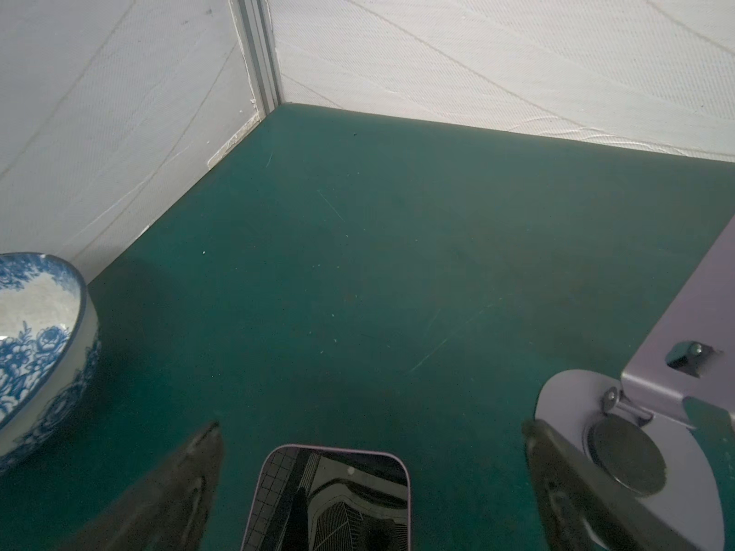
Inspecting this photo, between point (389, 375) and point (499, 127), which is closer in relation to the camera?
point (389, 375)

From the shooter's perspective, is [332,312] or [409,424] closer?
[409,424]

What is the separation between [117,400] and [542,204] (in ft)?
1.121

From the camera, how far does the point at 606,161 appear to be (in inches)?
12.47

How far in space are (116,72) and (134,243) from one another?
138mm

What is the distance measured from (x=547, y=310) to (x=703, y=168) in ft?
0.883

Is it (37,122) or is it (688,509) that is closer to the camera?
(688,509)

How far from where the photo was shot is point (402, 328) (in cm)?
20.3

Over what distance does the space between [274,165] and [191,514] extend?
299mm

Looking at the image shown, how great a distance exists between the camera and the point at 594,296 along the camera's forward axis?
0.215 meters

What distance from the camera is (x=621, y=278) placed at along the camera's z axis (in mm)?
224

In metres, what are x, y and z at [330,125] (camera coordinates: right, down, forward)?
(-0.046, -0.175, 0.379)

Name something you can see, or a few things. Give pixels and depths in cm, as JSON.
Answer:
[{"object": "empty purple phone stand", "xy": [723, 334], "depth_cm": 10.7}, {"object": "pink-edged phone", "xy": [332, 497], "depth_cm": 14.7}]

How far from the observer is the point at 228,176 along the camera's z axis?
1.034 feet

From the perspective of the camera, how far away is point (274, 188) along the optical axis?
0.984 ft

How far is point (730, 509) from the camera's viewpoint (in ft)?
0.468

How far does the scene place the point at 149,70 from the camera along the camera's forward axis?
28.6 centimetres

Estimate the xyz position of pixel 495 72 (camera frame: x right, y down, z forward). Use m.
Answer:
(0.143, -0.211, 0.333)
